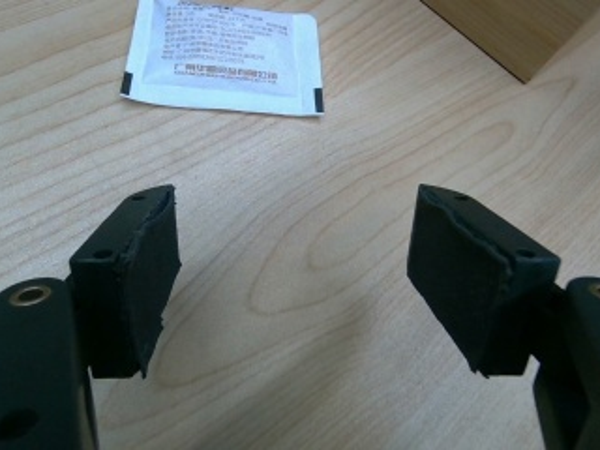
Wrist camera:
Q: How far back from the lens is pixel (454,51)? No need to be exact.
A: 18 cm
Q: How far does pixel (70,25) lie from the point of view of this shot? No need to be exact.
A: 14 cm
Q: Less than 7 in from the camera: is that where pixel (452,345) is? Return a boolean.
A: true
